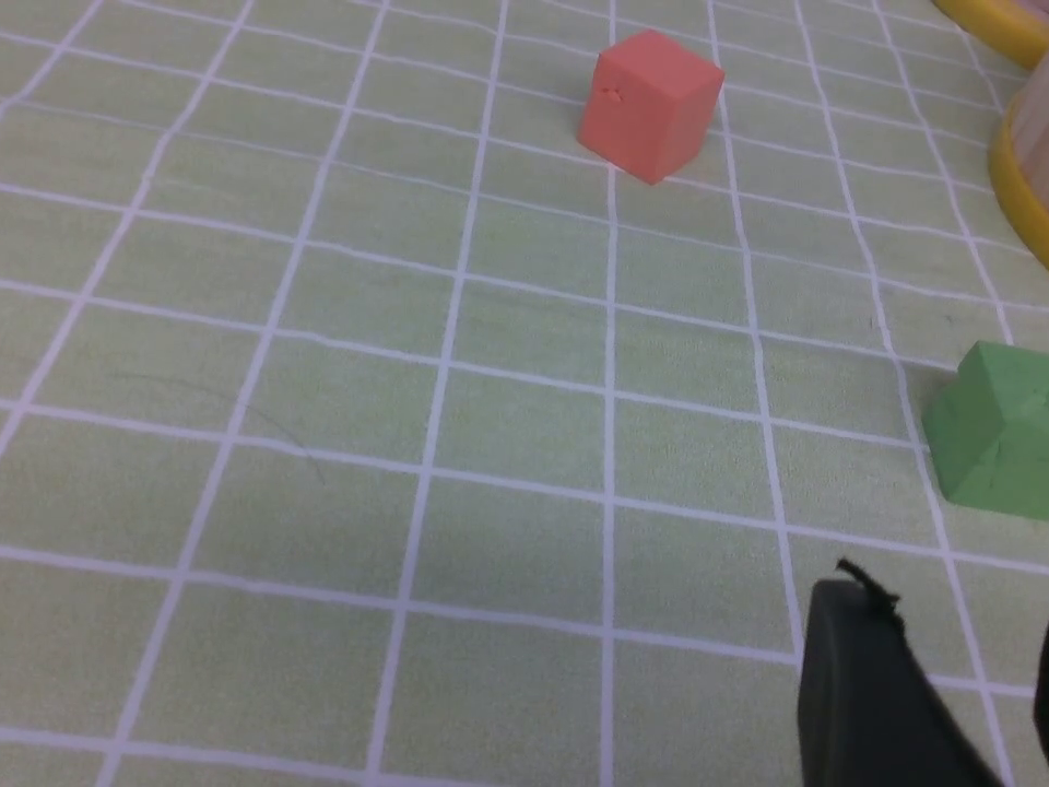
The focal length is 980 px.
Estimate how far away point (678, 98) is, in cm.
33.4
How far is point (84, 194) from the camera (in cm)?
28.8
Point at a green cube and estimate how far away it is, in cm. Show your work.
Pixel: (1020, 430)
Endpoints: (1005, 513), (1036, 351)
Apparent size = sqrt((1036 - 1005)^2 + (513 - 351)^2) = 165 px
Physical size: about 4.7 cm
Distance from the camera = focal length * physical size / apparent size = 980 * 4.7 / 165 = 27.9 cm
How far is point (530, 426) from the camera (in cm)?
26.8
